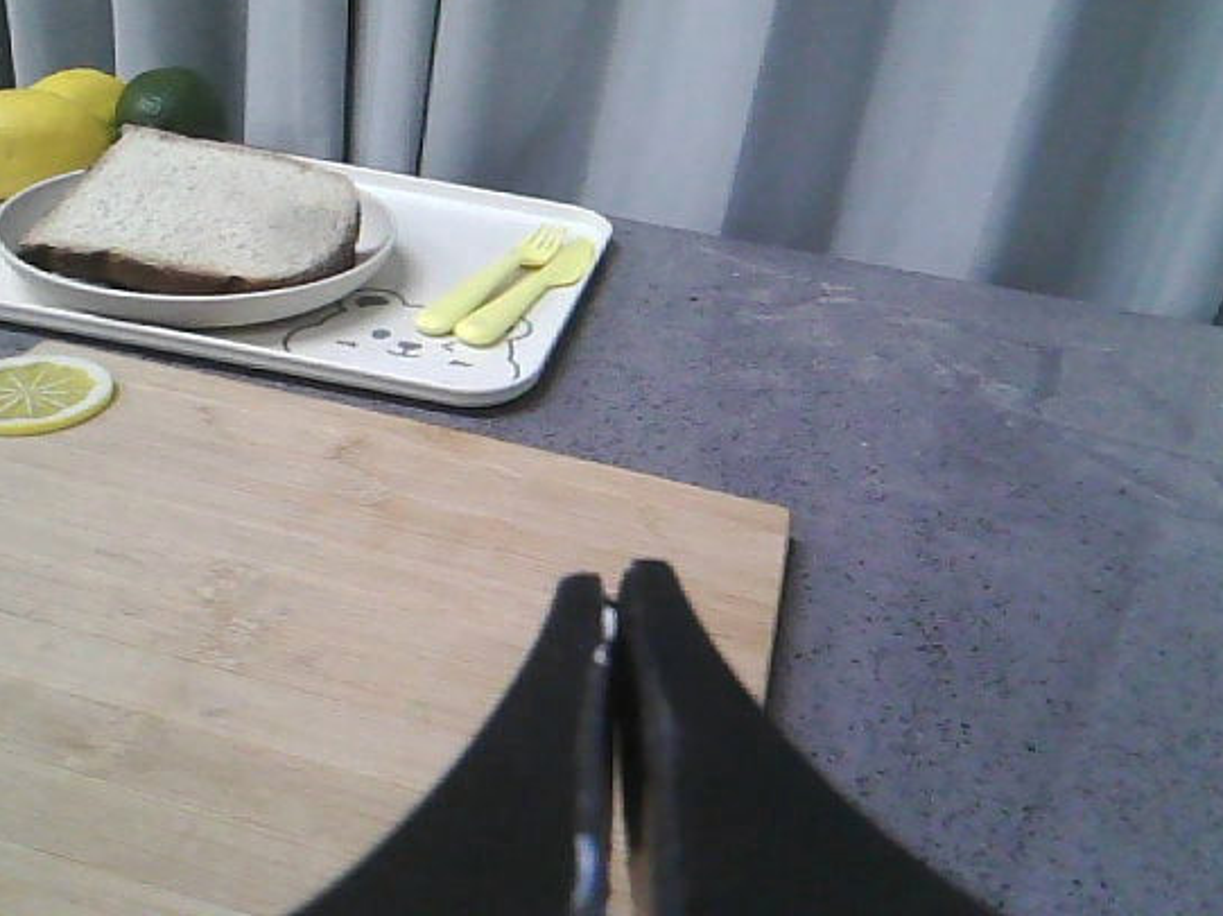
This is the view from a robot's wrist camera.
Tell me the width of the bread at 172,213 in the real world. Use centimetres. 14.0 centimetres, roughly.
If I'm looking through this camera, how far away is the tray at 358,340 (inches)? 21.4 inches.
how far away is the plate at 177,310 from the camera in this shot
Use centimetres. The depth is 51.0 centimetres.
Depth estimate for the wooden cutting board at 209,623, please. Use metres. Looks like 0.342 metres.
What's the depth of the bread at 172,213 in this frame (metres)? Roughly 0.540 metres.
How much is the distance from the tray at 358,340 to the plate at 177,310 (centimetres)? ~8.3 centimetres
